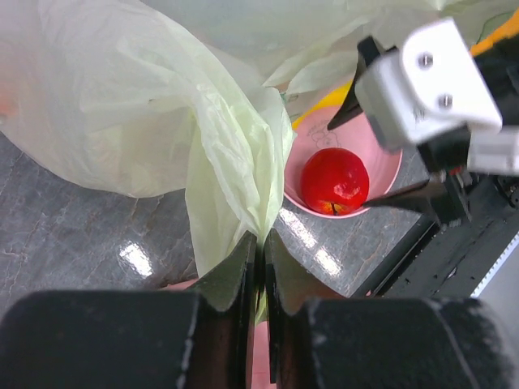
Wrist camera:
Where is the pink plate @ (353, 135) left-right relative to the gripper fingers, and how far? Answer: Right: 12 centimeters
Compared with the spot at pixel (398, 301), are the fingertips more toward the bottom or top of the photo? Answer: Top
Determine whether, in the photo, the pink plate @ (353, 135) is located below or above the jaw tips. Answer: Above
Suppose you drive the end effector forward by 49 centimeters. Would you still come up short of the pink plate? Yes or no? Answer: No
